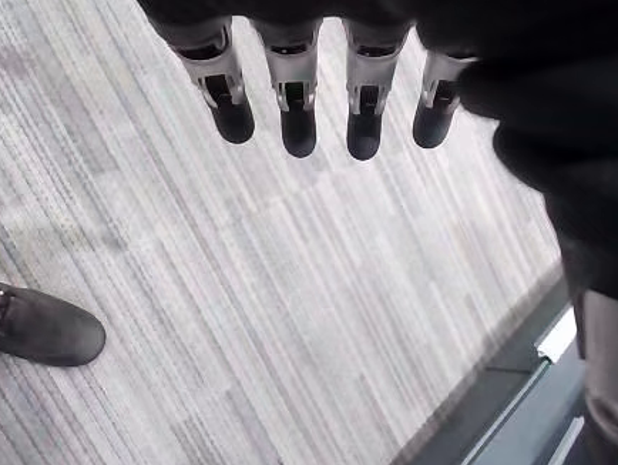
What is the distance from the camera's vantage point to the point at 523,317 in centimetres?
84.2

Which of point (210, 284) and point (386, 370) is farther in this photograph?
point (386, 370)

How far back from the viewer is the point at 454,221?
800 millimetres

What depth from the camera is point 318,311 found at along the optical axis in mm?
636

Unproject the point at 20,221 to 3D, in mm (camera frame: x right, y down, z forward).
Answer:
(-305, -10, 497)

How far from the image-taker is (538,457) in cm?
59.8

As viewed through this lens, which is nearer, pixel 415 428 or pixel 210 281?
pixel 210 281

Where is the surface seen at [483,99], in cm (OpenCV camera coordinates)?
(2.7, -2.1, 6.6)

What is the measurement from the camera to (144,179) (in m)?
0.564

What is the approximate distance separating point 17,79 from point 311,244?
0.397 metres

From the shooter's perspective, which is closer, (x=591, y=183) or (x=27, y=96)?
(x=591, y=183)

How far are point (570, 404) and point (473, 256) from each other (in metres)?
0.295

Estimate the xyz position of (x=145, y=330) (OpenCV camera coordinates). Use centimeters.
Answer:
(-19.0, 11.6, 53.0)

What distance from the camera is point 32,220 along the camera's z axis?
0.502 metres

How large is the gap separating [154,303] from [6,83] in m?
0.287

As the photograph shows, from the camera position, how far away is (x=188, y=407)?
531 millimetres

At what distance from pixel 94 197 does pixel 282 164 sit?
0.822 ft

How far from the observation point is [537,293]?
88.1cm

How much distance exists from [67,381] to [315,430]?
0.309 m

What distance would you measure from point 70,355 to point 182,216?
0.202 metres

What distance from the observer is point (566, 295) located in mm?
824

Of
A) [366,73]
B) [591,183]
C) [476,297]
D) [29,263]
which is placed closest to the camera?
[591,183]

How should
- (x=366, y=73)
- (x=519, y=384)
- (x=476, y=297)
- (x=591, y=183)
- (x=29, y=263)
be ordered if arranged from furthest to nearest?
(x=476, y=297), (x=519, y=384), (x=29, y=263), (x=366, y=73), (x=591, y=183)
